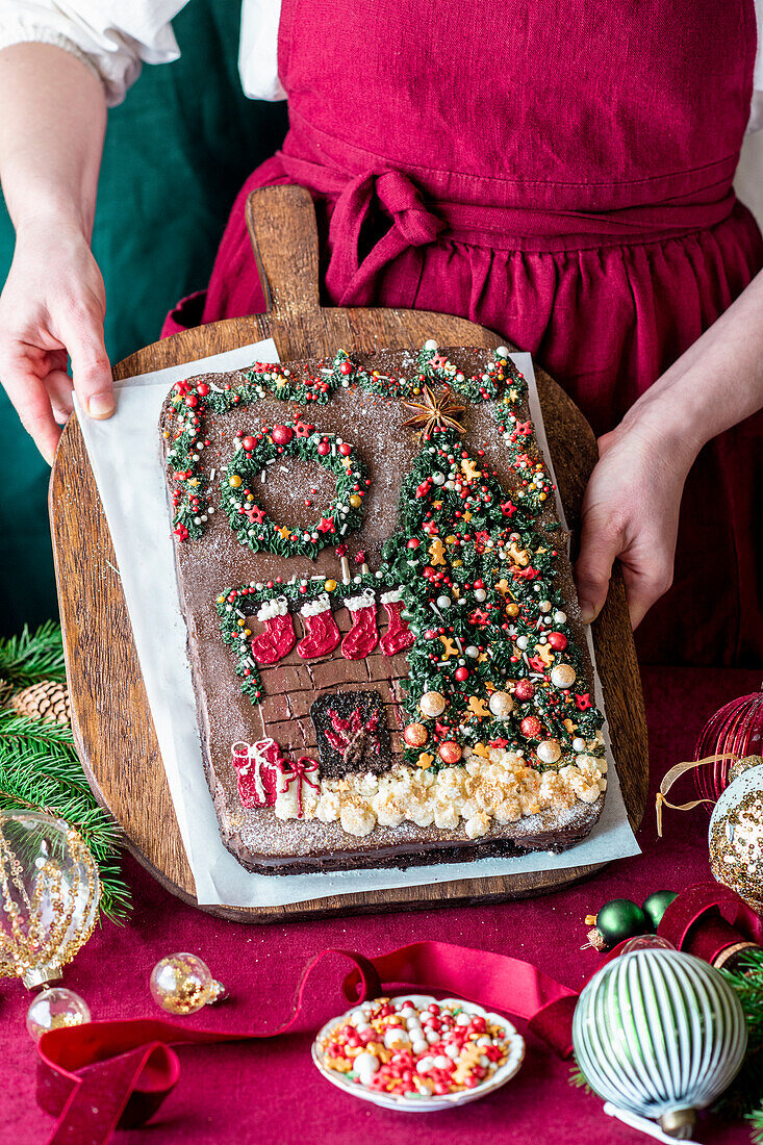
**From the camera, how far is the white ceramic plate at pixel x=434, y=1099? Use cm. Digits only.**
69.1

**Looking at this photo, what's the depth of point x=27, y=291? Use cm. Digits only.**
96.1

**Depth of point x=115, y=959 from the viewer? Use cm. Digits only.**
82.5

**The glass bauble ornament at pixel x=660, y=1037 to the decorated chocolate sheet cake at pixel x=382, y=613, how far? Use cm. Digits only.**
32.2

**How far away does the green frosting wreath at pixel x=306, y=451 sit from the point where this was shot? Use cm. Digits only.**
91.1

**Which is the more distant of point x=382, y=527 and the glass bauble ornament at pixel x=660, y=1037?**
point x=382, y=527

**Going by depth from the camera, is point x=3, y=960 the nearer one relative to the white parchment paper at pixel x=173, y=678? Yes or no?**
yes

